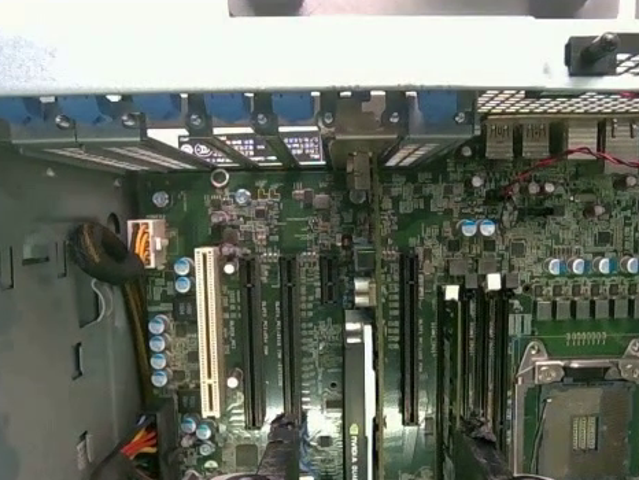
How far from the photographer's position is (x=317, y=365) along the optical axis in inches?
11.11

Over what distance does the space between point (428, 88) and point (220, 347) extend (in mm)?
190

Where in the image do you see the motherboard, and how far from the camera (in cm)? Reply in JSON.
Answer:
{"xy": [560, 232], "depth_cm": 27.5}

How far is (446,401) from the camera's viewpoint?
278mm

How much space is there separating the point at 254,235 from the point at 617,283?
19.3cm

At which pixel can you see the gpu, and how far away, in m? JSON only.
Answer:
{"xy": [359, 424], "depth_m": 0.211}

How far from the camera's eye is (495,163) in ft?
0.90

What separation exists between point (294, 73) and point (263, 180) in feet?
0.50

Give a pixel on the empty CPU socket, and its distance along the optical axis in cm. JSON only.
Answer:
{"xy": [583, 418], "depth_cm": 27.7}

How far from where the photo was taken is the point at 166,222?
0.925ft

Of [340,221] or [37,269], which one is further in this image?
[340,221]

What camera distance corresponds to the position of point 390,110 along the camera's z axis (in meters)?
0.17

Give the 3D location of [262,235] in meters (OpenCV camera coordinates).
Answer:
(-0.029, -0.002, 0.281)

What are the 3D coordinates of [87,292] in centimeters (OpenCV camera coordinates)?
(-10.0, 2.3, 23.7)

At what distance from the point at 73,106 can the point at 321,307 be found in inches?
6.24

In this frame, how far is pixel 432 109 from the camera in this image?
15.9 centimetres

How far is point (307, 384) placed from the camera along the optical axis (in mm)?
283

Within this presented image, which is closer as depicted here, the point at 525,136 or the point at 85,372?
the point at 85,372

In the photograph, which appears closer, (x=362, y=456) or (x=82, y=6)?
(x=362, y=456)

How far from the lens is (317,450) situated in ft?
0.93
